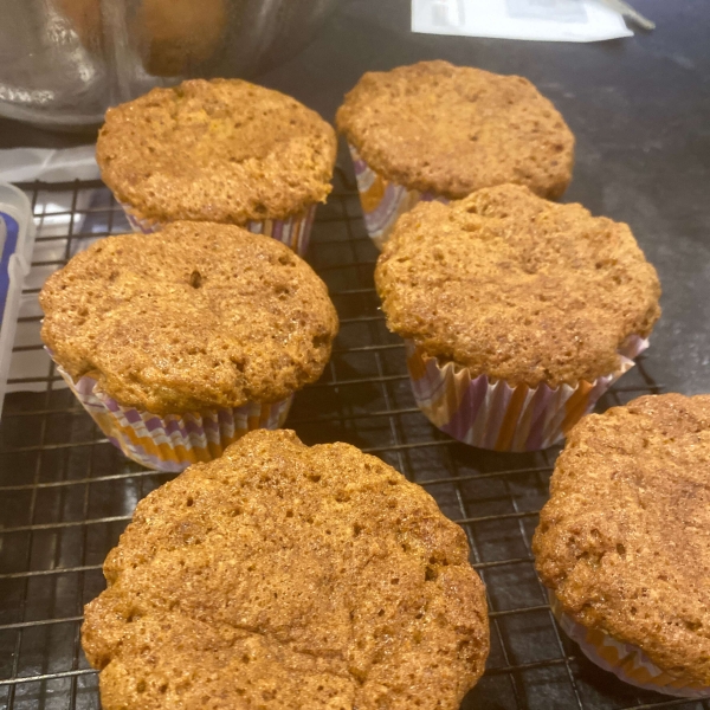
**Question:** How far is the point at (221, 265) from where the picture was taken, in cm? Leave out the unit.
**Answer:** 28.2

**Question:** What's the depth to the paper muffin liner at (504, 402), in cm? Leave out the unit.
**Answer:** 28.3

**Question:** The point at (291, 359) is how far from the camera, in cm? Leave out the unit.
**Answer:** 26.9

